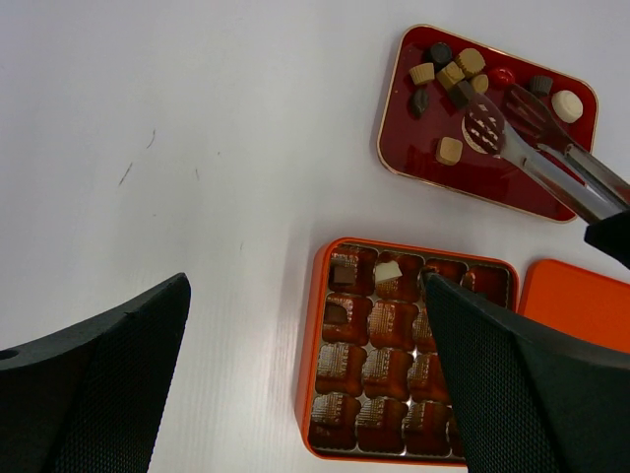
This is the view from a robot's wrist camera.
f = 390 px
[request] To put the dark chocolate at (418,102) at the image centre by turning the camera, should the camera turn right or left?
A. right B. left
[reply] A
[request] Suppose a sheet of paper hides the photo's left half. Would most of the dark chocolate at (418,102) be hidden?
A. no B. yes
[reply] A
